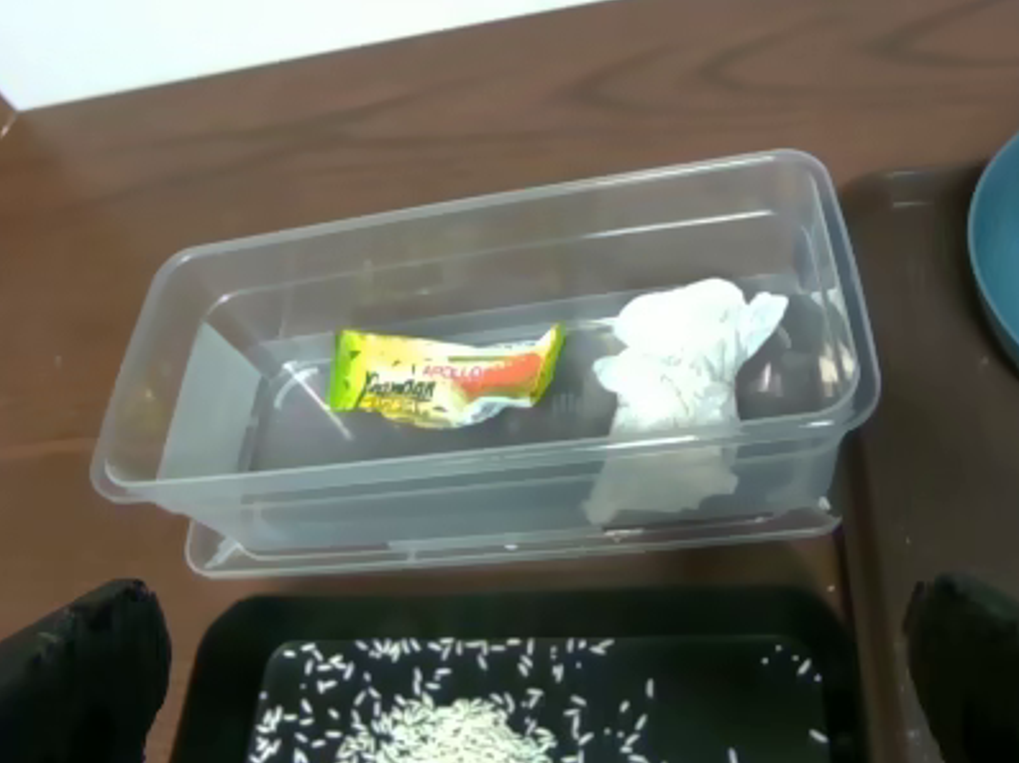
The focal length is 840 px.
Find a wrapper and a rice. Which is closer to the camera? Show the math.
Wrapper: at (449, 367), depth: about 42.8 cm
Rice: at (449, 743), depth: about 34.4 cm
Comparison: 34.4 < 42.8
Closer to the camera: rice
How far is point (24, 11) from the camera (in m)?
0.652
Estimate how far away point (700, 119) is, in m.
0.522
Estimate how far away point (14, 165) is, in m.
0.686
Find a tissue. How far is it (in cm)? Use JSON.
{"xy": [679, 377], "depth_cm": 38.0}
